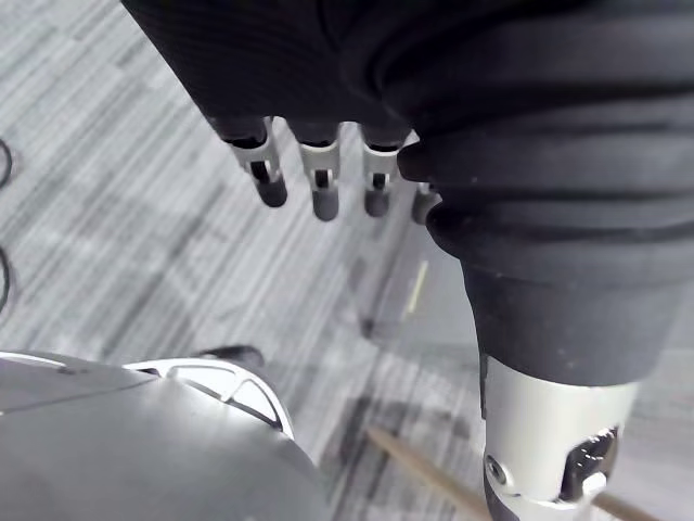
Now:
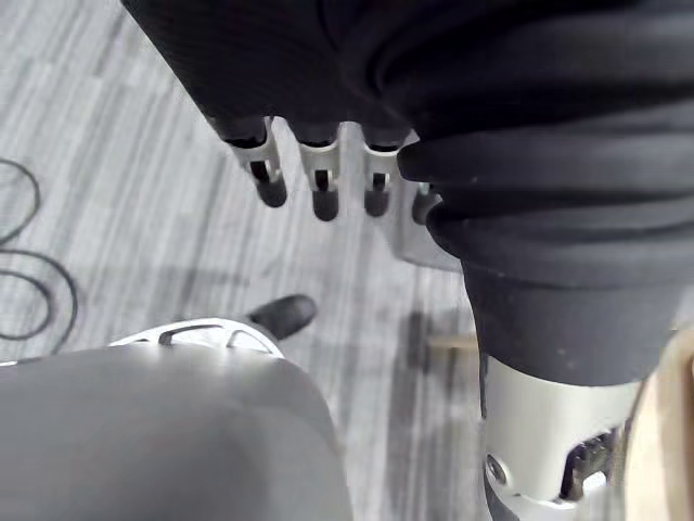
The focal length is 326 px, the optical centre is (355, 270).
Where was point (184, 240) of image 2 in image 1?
[149, 261]
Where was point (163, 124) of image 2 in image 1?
[170, 136]
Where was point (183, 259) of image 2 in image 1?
[141, 281]
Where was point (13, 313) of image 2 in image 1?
out of view
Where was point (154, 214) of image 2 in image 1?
[127, 225]
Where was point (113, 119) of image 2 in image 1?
[119, 116]
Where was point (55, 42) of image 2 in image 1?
[88, 20]
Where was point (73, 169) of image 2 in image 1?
[57, 154]
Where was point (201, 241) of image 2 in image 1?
[166, 266]
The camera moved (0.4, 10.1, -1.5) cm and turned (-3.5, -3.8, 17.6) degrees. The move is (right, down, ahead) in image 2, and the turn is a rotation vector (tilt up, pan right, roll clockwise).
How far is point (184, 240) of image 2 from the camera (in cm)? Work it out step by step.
Same point in image 1: (149, 261)
Lens distortion: small
Without the rotation = (149, 261) rotated by (3.5, 3.8, -17.6) degrees = (182, 299)
Disparity in y = 299 - 240 = 59 px
Pixels from centre = 299 - 270 = 29 px
Depth = (focal length * move down - pixels from centre * move ahead) / disparity = (326 * 10.1 - 29 * (-1.5)) / 59 = (3292.6 - (-43.5)) / 59 = 3336.1 / 59 = 56.5 cm
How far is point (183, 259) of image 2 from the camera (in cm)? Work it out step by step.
Same point in image 1: (141, 281)
Lens distortion: small
Without the rotation = (141, 281) rotated by (3.5, 3.8, -17.6) degrees = (181, 319)
Disparity in y = 319 - 259 = 60 px
Pixels from centre = 319 - 270 = 49 px
Depth = (focal length * move down - pixels from centre * move ahead) / disparity = (326 * 10.1 - 49 * (-1.5)) / 60 = (3292.6 - (-73.5)) / 60 = 3366.1 / 60 = 56.1 cm
